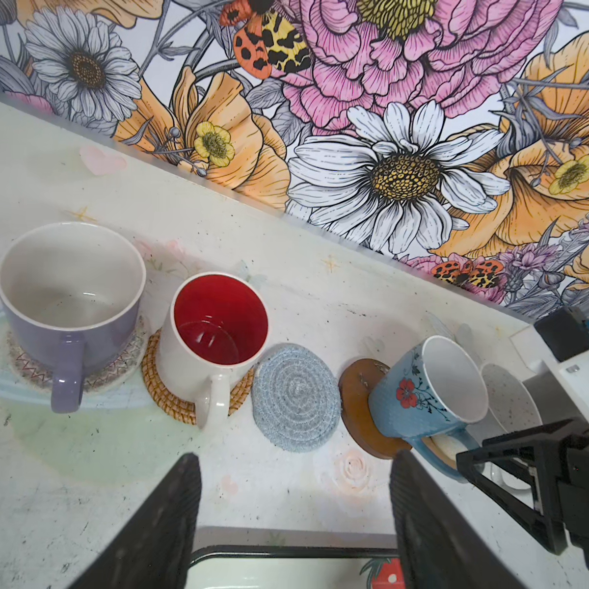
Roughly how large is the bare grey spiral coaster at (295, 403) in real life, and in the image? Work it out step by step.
True size ~ 11.0 cm
Opposite edges: (294, 344), (297, 452)
Apparent size = sqrt((297 - 294)**2 + (452 - 344)**2) = 108 px
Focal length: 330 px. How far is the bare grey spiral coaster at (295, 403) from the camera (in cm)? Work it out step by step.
Depth = focal length * true size / apparent size = 330 * 11.0 / 108 = 33.6 cm
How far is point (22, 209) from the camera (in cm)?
33.7
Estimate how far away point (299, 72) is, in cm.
41.2
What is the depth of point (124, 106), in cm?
44.7
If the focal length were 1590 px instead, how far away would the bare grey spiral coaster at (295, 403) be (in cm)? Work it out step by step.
Depth = focal length * true size / apparent size = 1590 * 11.0 / 108 = 161.9 cm
